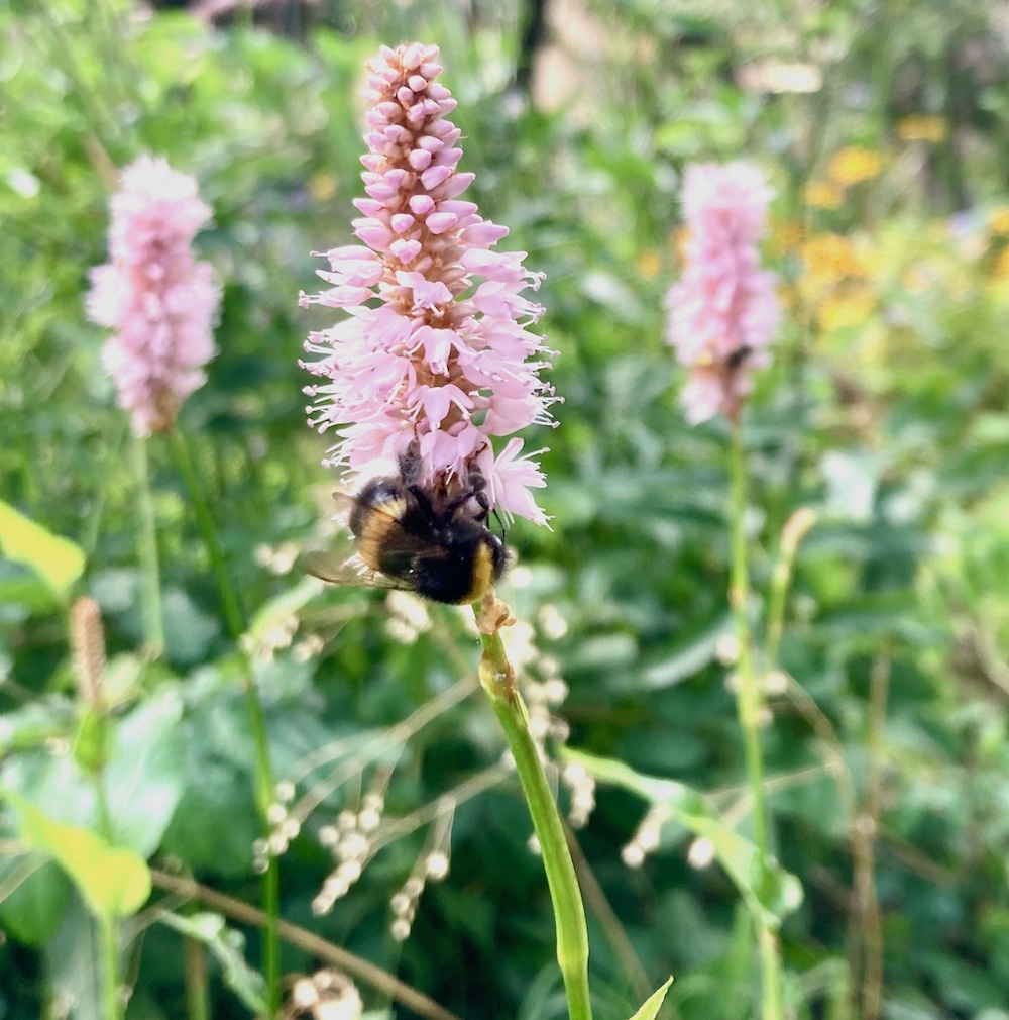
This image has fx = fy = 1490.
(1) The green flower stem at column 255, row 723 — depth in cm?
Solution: 20.8
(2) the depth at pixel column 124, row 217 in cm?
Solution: 21.9
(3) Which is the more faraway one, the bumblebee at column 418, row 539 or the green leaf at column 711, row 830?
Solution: green leaf
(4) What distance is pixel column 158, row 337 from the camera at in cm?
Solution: 22.3
